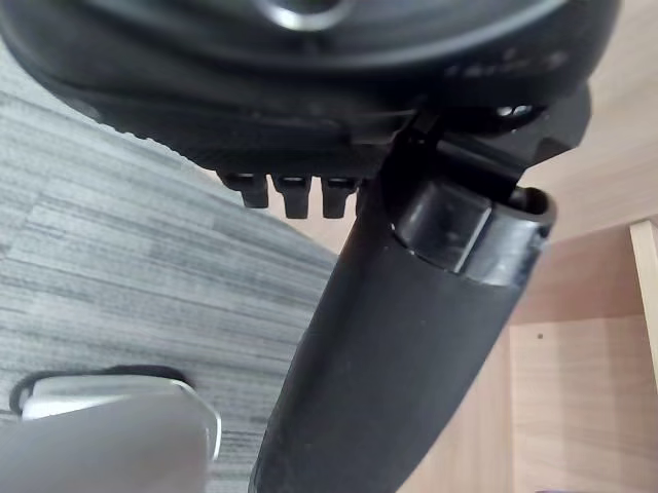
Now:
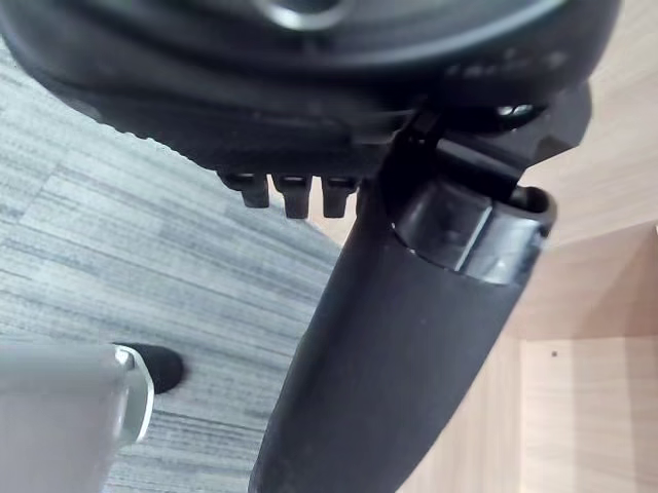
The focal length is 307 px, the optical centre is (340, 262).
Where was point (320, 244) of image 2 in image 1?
[312, 251]
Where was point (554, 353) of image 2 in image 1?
[540, 335]
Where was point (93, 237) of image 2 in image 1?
[83, 264]
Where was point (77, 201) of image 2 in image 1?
[64, 230]
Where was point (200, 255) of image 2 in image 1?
[193, 271]
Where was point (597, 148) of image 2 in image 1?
[569, 159]
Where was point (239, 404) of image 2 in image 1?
[244, 412]
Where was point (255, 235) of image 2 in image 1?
[245, 246]
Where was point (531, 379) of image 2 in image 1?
[519, 361]
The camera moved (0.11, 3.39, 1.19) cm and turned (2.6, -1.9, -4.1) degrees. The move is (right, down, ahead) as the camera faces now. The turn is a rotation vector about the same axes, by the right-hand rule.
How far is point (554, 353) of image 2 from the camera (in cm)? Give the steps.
Match in image 1: (540, 335)
Lens distortion: small
Corrected for the turn = (540, 335) rotated by (-2.6, 1.9, 4.1) degrees = (551, 367)
Disparity in y = 367 - 353 = 14 px
Pixels from centre = 367 - 262 = 105 px
Depth = (focal length * move down - pixels from centre * move ahead) / disparity = (307 * 3.39 - 105 * 1.19) / 14 = (1040.73 - 124.95) / 14 = 915.78 / 14 = 65.4 cm
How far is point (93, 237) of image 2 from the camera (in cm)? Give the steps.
Match in image 1: (83, 264)
Lens distortion: small
Corrected for the turn = (83, 264) rotated by (-2.6, 1.9, 4.1) degrees = (100, 260)
Disparity in y = 260 - 237 = 23 px
Pixels from centre = 260 - 262 = -2 px
Depth = (focal length * move down - pixels from centre * move ahead) / disparity = (307 * 3.39 - (-2) * 1.19) / 23 = (1040.73 - (-2.38)) / 23 = 1043.11 / 23 = 45.4 cm
